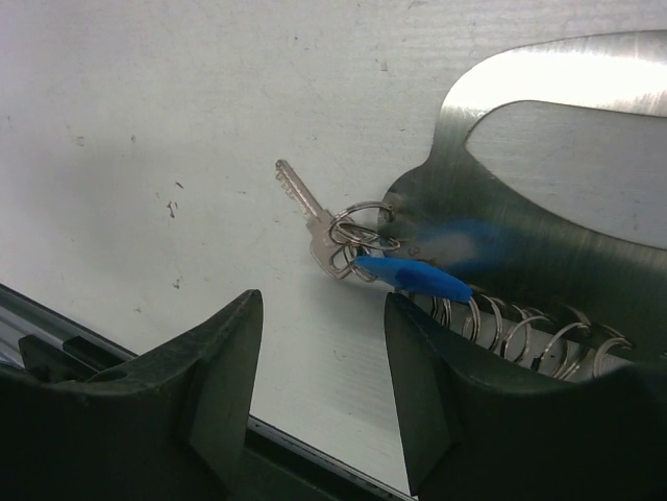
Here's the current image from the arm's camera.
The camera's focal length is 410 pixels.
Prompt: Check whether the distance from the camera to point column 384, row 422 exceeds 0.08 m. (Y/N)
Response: Y.

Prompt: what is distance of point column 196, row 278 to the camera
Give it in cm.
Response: 21.7 cm.

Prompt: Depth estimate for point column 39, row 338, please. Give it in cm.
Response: 35.9 cm.

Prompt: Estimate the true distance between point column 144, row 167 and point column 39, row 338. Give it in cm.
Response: 24.6 cm.

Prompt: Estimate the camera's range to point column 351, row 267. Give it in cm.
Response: 16.1 cm.

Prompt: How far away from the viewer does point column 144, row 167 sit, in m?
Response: 0.216 m.

